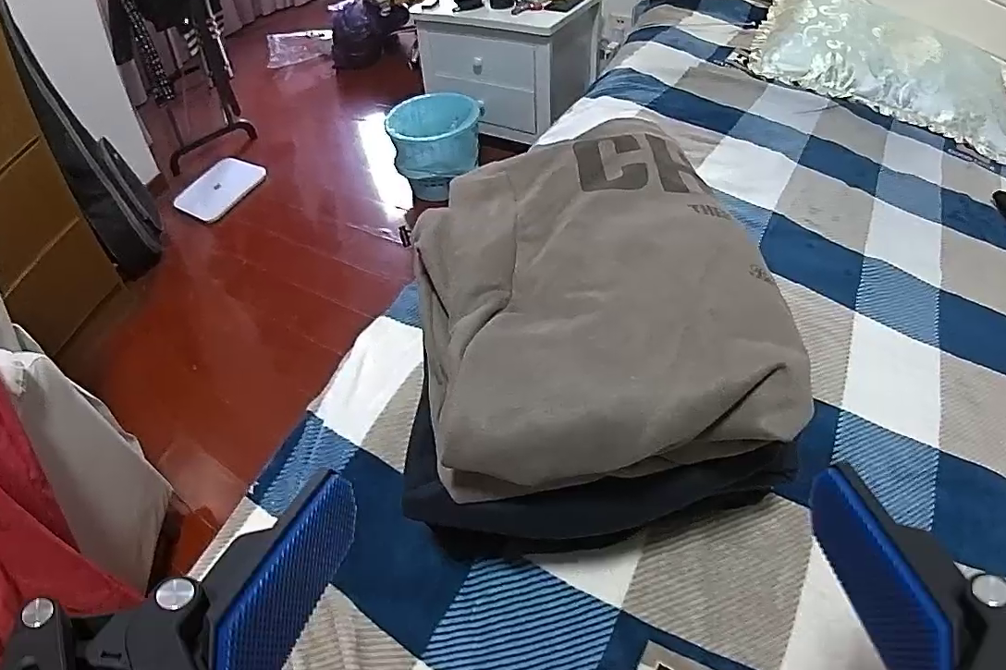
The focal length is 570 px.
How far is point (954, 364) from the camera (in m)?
0.669
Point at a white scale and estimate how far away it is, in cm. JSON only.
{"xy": [226, 182], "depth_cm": 167.6}
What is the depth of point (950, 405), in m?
0.623
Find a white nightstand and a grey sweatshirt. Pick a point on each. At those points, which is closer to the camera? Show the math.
White nightstand: at (525, 65), depth ≈ 150.0 cm
Grey sweatshirt: at (607, 328), depth ≈ 35.3 cm
Depths: 35.3 < 150.0
Closer: grey sweatshirt
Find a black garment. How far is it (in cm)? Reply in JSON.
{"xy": [596, 511], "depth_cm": 38.6}
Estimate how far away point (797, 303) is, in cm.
72.7
